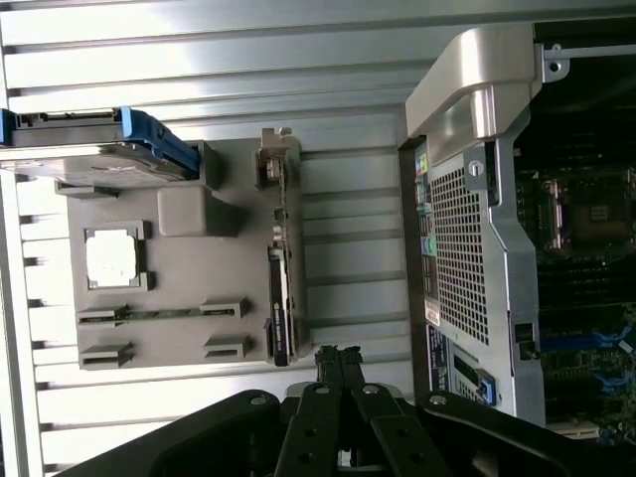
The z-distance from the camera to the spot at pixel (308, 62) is 36.8 centimeters.
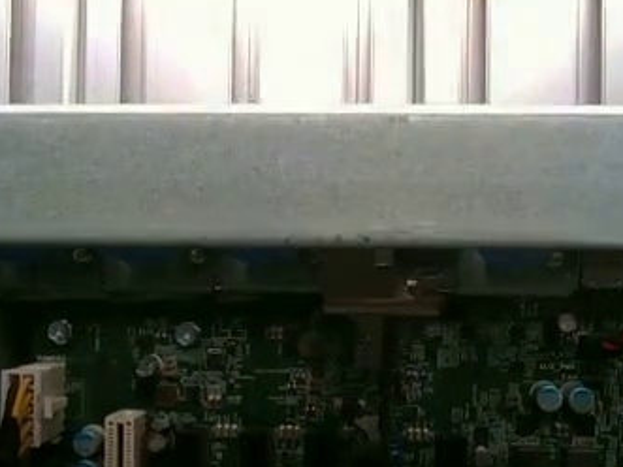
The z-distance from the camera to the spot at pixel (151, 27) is 26.5 centimeters.
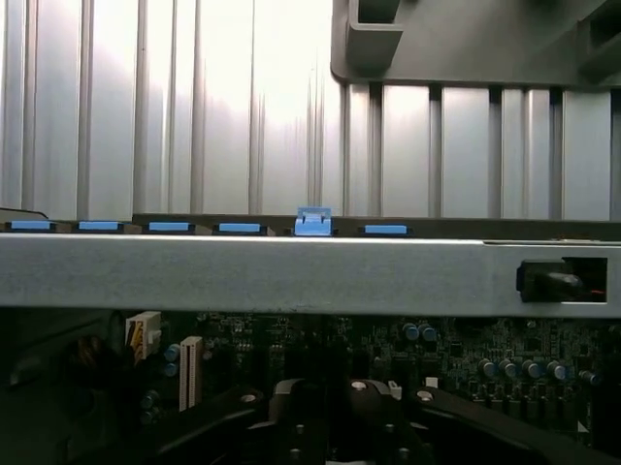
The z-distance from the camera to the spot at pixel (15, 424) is 15.0 centimeters.
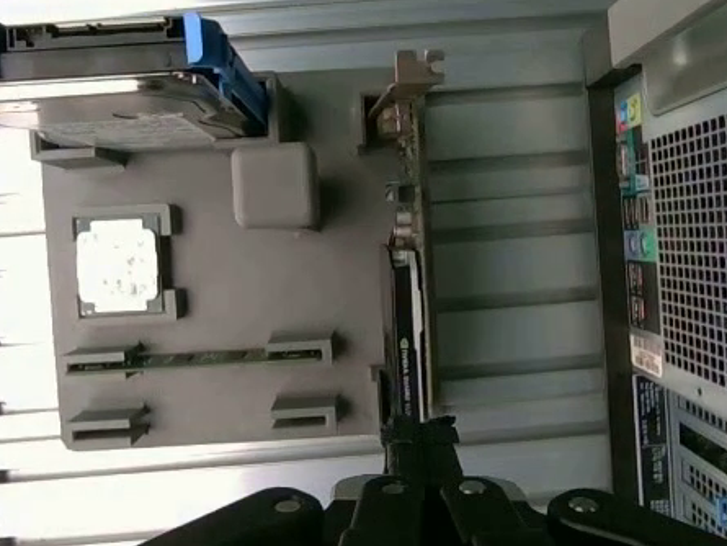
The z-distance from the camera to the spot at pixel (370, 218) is 36.6 centimeters.
